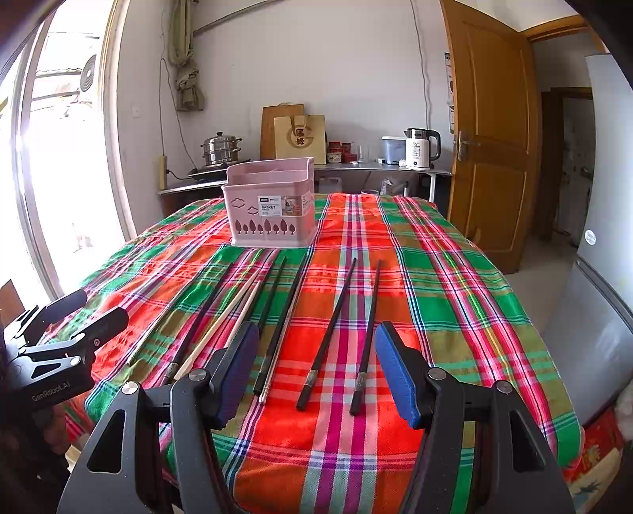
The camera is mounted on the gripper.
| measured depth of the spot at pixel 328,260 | 0.35 m |
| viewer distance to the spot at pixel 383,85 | 1.31 m |
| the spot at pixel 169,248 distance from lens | 0.42 m |
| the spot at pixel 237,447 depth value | 0.13 m |
